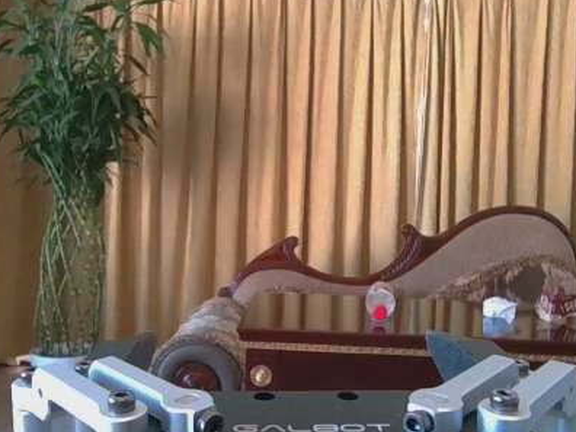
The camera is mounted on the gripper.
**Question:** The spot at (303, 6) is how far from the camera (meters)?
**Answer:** From the viewpoint of this photo, the spot at (303, 6) is 3.289 m away.

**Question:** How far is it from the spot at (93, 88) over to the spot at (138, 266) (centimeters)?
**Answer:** The vector from the spot at (93, 88) to the spot at (138, 266) has a length of 116.3 cm.

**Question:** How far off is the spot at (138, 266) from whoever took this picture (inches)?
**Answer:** The spot at (138, 266) sits 130.0 in from the camera.

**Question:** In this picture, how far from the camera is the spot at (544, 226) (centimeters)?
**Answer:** Relative to the camera, the spot at (544, 226) sits at a depth of 274.1 cm.

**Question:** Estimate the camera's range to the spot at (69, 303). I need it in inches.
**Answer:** Along the camera's viewing axis, the spot at (69, 303) is 105.3 in out.

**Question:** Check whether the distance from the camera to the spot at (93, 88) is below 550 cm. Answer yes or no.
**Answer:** yes

